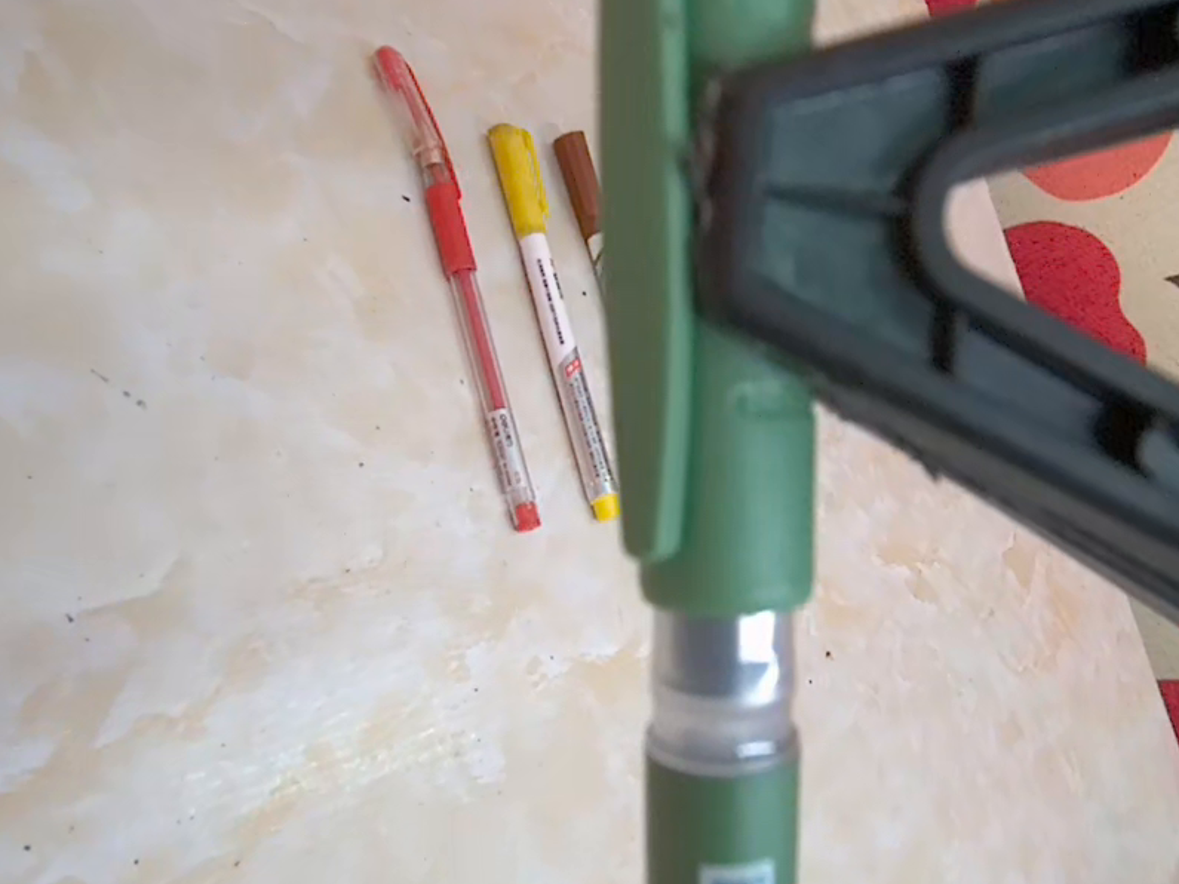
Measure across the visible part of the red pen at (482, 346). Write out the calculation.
Physical size ≈ 16.0 cm
Edges: (395, 50), (536, 526)
Size in pixels = √((536 − 395)² + (526 − 50)²) = 496 px
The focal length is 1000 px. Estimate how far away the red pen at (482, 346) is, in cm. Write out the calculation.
Depth = focal length × physical size ÷ size in pixels = 1000 × 16.0 ÷ 496 = 32.3 cm
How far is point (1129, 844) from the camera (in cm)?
56.7
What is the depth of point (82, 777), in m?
0.22
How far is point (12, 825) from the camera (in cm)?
21.0
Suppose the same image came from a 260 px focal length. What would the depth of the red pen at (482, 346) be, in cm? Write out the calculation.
Depth = focal length × physical size ÷ size in pixels = 260 × 16.0 ÷ 496 = 8.4 cm
